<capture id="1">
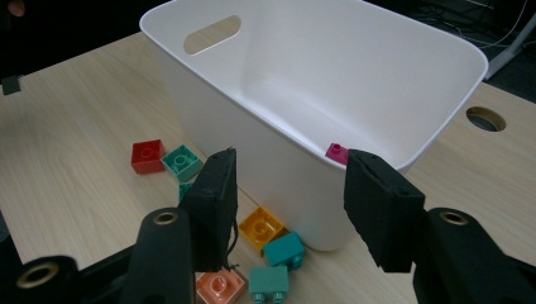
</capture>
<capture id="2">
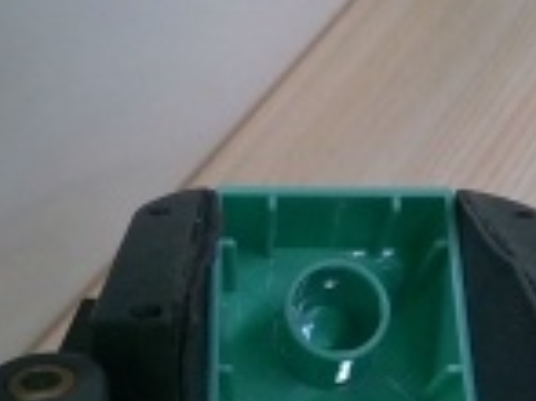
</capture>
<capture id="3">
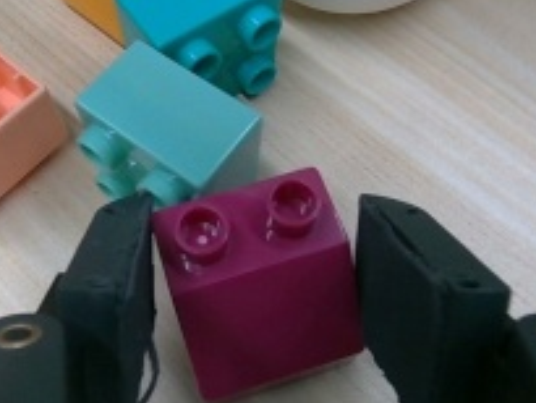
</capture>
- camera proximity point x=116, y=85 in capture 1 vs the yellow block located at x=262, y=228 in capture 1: The yellow block located at x=262, y=228 in capture 1
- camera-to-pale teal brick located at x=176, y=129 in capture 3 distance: 10.2cm
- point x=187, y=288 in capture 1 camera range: 4.8cm
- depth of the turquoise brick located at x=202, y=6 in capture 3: 11.6cm
